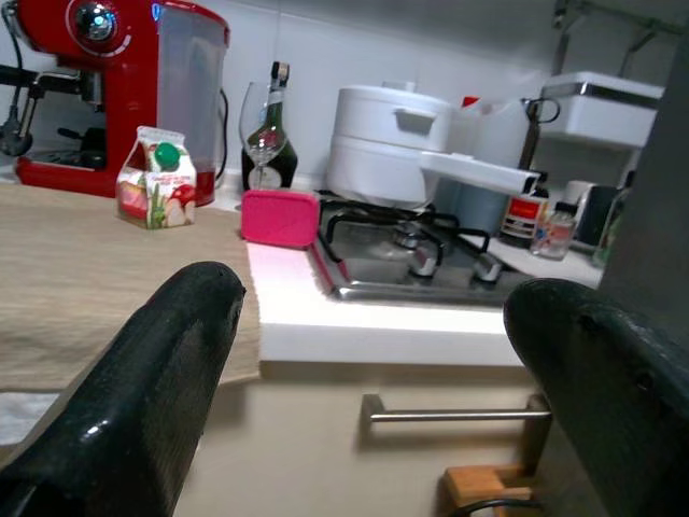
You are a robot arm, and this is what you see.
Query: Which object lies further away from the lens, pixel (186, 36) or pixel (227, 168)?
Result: Pixel (227, 168).
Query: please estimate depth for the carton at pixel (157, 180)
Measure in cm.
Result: 51.6 centimetres.
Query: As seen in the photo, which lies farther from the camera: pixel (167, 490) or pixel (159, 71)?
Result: Pixel (159, 71).
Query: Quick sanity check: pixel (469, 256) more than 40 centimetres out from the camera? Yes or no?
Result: Yes.
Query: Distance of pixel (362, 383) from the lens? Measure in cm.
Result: 40.5 centimetres.
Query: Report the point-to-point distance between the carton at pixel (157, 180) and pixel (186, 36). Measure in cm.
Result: 21.6 centimetres.
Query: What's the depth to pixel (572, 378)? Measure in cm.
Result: 8.0 centimetres.
